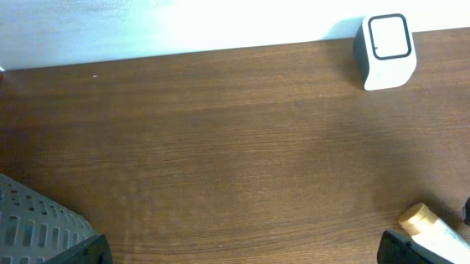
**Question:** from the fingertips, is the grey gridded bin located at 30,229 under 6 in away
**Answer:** no

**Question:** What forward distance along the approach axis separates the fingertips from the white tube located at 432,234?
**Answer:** 9.6 in

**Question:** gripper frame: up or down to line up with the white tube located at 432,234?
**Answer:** down

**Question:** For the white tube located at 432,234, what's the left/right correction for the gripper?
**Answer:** right by 11.2 in

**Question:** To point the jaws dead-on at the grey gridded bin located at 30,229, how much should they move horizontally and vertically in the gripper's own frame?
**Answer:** left by 9.0 in and down by 5.0 in

